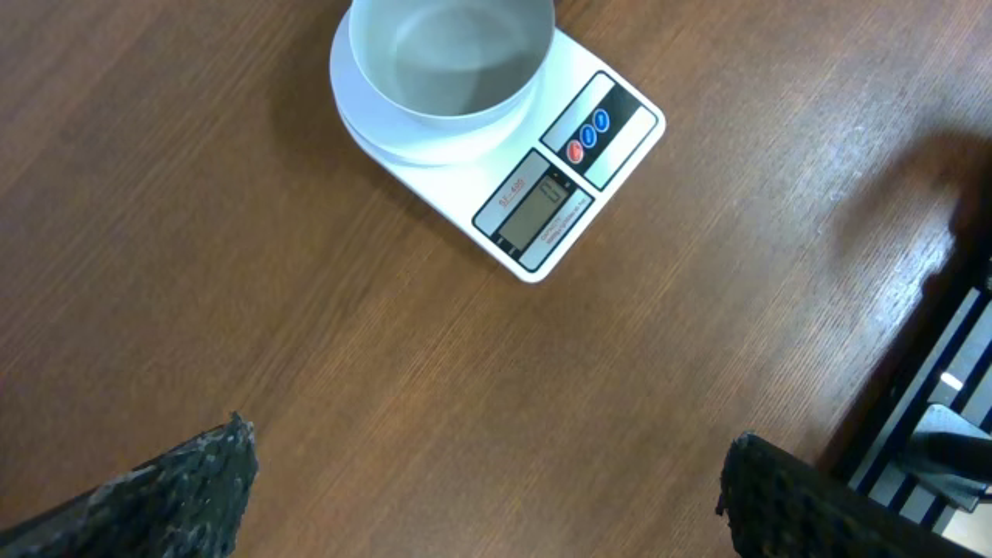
- The scale near [521, 177] within 40 cm of the fingers' ends? (yes/no)
- Yes.
- Is the display near [521, 227] to the gripper's left or to its right?
- Right.
- how far ahead along the gripper direction is the display near [521, 227]
A rough figure will do.
- Approximately 25 cm.
